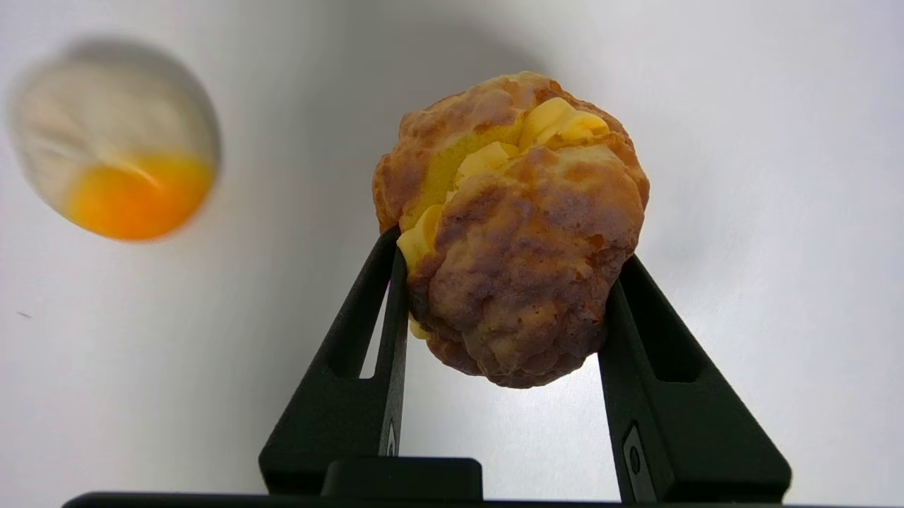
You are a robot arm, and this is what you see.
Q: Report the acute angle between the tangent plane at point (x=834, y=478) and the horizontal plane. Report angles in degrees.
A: 0
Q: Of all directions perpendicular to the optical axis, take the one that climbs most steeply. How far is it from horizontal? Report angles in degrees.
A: 14
